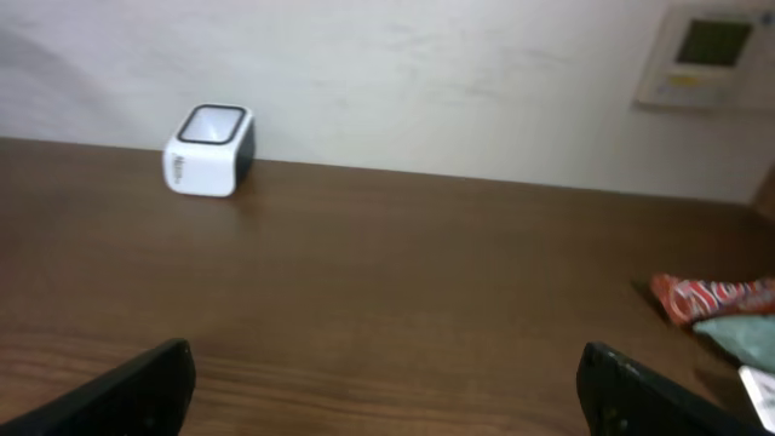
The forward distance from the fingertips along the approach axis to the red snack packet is 22.1 cm.
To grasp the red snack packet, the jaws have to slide right.
